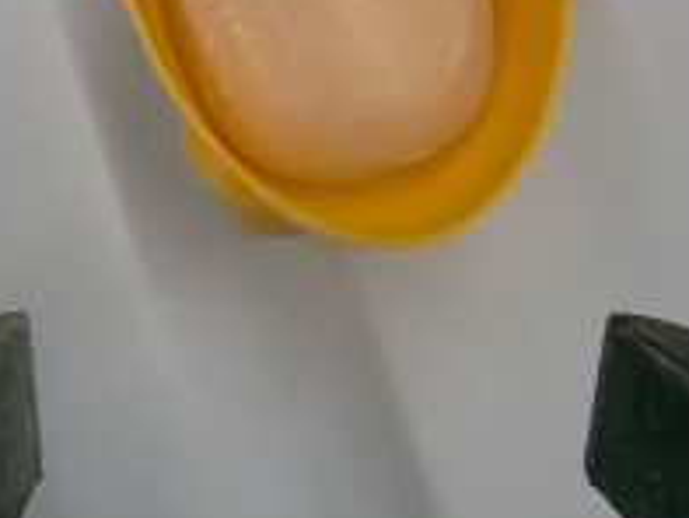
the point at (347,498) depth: 16 centimeters
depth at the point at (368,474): 16 centimeters
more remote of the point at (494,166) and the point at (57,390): the point at (57,390)
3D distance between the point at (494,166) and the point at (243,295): 6 centimeters
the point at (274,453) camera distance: 16 centimeters
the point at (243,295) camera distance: 17 centimeters
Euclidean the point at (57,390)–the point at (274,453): 5 centimeters
